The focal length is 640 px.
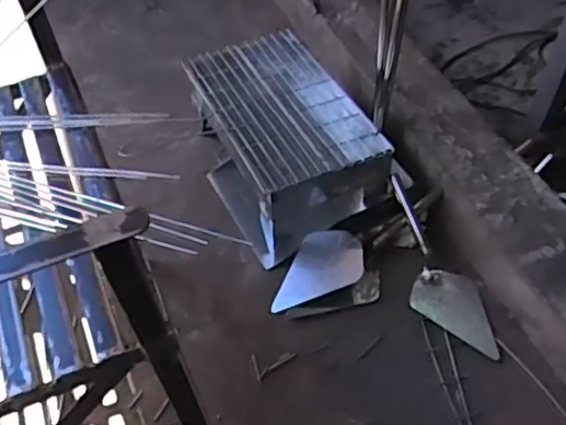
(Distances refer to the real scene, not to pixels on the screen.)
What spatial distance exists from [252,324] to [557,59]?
2.641ft

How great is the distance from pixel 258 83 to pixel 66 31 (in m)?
0.644

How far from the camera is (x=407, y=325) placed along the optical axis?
1008 mm

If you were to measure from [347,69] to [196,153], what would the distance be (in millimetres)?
364

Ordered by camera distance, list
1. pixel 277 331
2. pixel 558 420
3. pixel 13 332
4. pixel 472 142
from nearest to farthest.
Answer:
pixel 13 332 < pixel 558 420 < pixel 277 331 < pixel 472 142

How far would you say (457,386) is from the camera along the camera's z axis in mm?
945

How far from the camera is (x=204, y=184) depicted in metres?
1.224

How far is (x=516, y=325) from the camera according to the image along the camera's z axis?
3.297 ft

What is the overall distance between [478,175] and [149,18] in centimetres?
92.1

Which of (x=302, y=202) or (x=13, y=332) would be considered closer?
(x=13, y=332)

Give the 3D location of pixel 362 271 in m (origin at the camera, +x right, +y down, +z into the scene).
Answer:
(0.128, 0.094, 1.031)

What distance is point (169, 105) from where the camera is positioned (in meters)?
1.364

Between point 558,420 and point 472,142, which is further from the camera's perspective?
point 472,142

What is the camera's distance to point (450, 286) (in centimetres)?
105.7

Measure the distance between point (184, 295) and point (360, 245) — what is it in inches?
11.72

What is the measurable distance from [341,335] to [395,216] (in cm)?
23.6

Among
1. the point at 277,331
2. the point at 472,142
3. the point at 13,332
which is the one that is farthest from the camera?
the point at 472,142

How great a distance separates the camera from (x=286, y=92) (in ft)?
3.829

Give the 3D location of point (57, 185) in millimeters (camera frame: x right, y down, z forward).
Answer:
(-233, -28, 657)

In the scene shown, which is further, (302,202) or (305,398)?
(302,202)

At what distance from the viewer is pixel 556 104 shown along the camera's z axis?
1.361 meters

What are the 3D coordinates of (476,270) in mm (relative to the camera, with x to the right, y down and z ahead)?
(320, 95, 1069)

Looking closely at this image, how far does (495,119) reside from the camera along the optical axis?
180.1 cm
